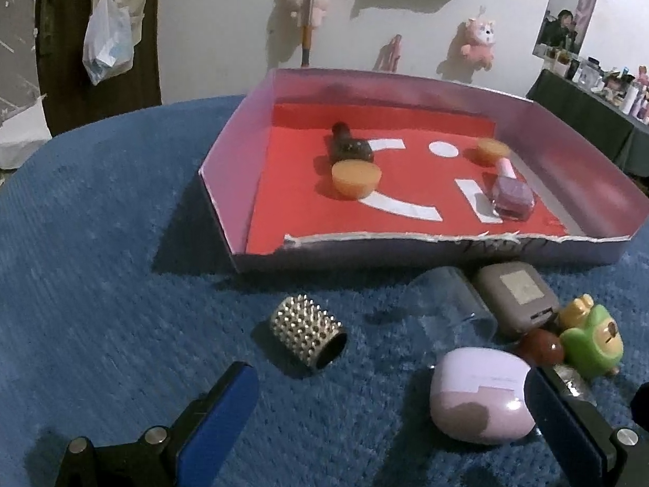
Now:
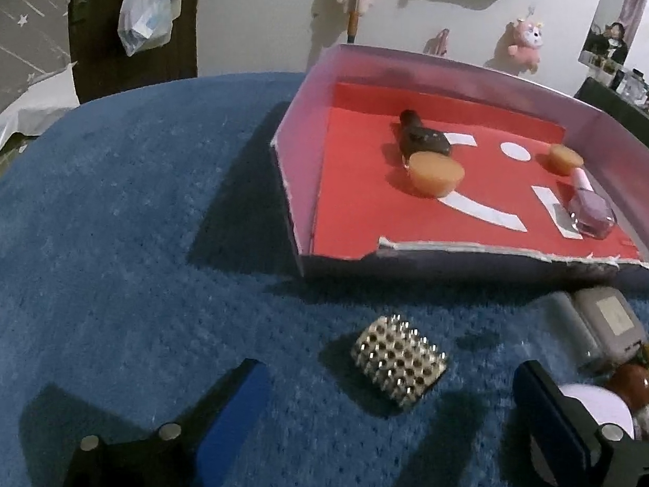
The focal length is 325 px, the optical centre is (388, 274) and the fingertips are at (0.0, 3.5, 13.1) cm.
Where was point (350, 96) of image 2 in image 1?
[288, 115]
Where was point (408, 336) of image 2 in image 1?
[310, 310]
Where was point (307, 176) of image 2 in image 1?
[242, 192]
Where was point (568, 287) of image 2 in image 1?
[475, 265]
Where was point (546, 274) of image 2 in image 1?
[449, 255]
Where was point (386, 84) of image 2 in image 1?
[323, 100]
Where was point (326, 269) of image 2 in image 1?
[253, 265]
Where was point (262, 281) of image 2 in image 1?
[209, 280]
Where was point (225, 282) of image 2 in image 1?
[180, 284]
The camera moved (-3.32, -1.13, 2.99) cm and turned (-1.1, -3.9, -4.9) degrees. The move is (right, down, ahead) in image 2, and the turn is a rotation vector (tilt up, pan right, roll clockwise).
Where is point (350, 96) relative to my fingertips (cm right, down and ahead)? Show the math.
Match in image 1: (288, 115)
Lens distortion: too large to triangulate
Depth ≈ 26.5 cm
Right of the camera ≈ -3.5 cm
Down from the camera ≈ -16.3 cm
Offset = (right, down, depth) − fingertips = (-3.5, -16.3, 26.5) − (0.0, 3.5, 13.1) = (-3.5, -19.8, 13.4) cm
Between the fingers? no
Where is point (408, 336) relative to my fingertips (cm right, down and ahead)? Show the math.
Match in image 1: (310, 310)
Lens distortion: small
Without the rotation = (310, 310) rotated by (1.1, 3.9, 4.9) degrees = (331, 297)
Shift in x = 331 − 408 = -77 px
Pixels from centre = 331 − 388 = -57 px
Depth = (focal length × move right − pixels from centre × move ahead) ÷ shift = (325 × (-3.32) − (-57) × 2.99) ÷ (-77) = (-1079 − (-170.43)) ÷ (-77) = -908.57 ÷ (-77) = 11.8 cm
Right of the camera = (x − centre x) × depth ÷ focal length = (408 − 388) × 11.8 ÷ 325 = 0.7 cm
Down from the camera = (y − centre y) × depth ÷ focal length = (336 − 274) × 11.8 ÷ 325 = 2.3 cm
Offset = (right, down, depth) − fingertips = (0.7, 2.3, 11.8) − (0.0, 3.5, 13.1) = (0.7, -1.2, -1.3) cm
Between the fingers? maybe
